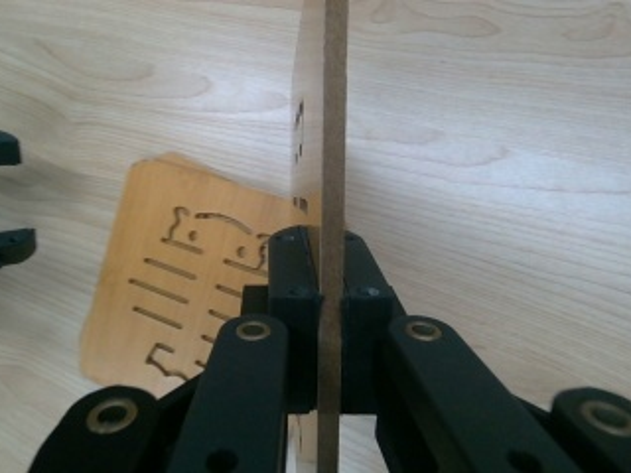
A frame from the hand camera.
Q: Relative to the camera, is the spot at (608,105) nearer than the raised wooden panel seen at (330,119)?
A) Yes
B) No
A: B
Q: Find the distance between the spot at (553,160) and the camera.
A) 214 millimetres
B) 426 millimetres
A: A
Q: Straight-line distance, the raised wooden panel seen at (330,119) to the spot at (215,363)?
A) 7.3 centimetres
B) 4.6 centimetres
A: B
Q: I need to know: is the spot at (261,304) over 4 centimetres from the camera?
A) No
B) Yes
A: B
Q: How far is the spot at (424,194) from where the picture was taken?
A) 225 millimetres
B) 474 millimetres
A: A
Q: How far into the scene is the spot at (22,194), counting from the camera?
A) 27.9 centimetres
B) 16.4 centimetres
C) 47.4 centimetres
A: A
